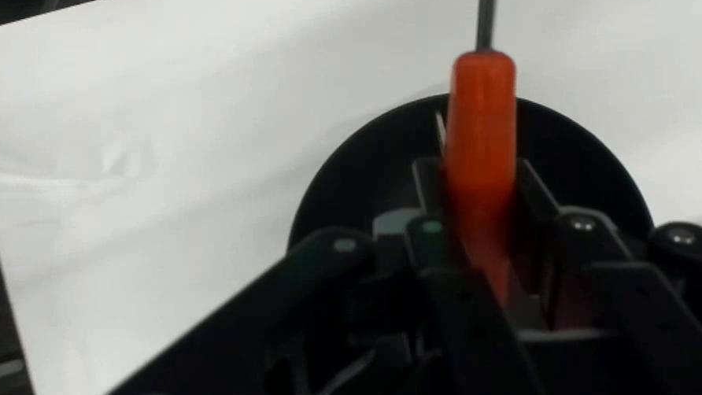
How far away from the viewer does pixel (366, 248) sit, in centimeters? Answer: Around 11.8 cm.
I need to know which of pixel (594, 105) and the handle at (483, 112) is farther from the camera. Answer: Pixel (594, 105).
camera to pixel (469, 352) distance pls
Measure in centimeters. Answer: Around 8.1 cm.
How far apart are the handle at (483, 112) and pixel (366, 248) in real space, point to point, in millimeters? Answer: Around 52 mm.
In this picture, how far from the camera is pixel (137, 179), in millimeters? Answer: Around 404 mm.
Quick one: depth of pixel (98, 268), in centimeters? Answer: Around 40.0 cm.
